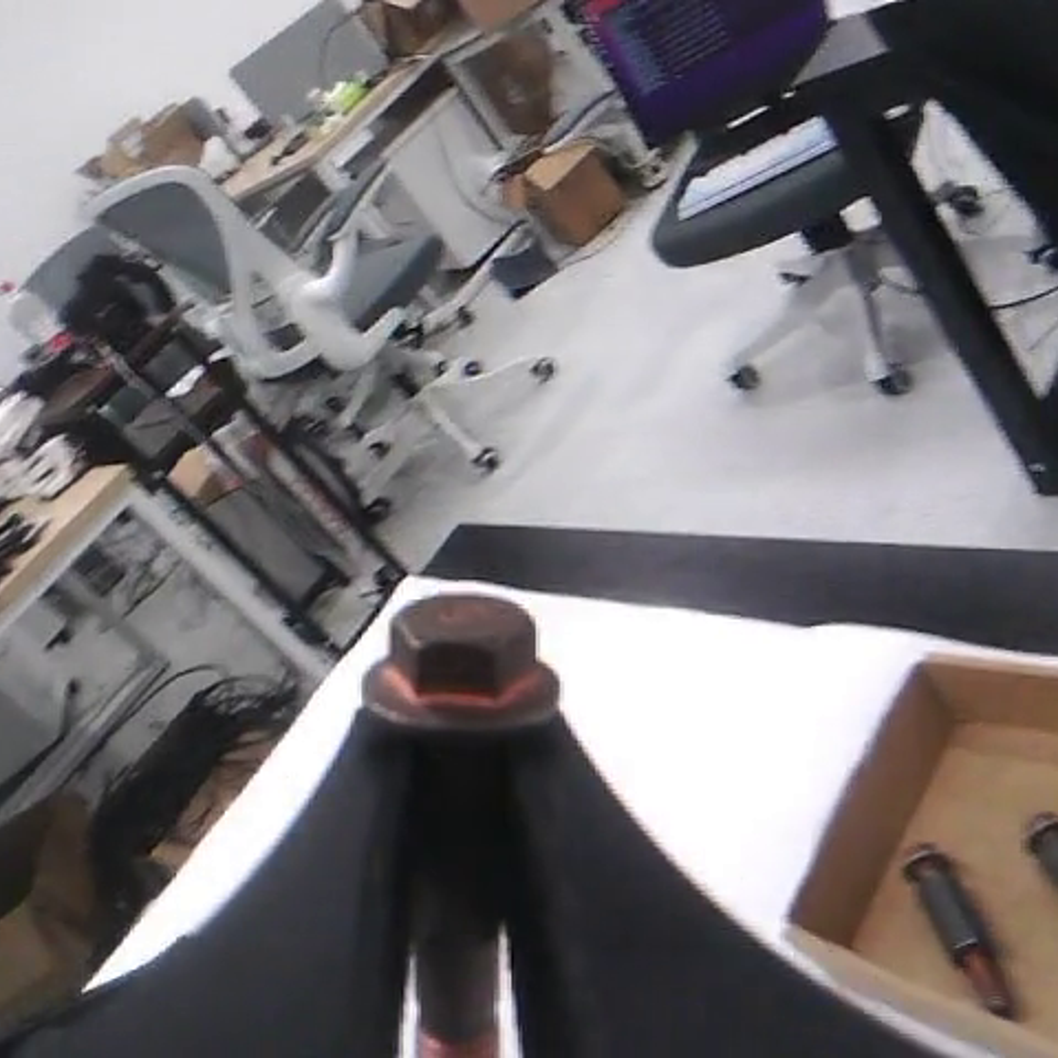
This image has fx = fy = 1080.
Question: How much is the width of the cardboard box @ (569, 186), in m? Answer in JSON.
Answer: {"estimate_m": 0.24}

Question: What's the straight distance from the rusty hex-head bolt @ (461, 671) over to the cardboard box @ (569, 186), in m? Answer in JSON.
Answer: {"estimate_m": 3.27}

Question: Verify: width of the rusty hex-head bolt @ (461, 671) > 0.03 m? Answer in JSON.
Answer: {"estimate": false}

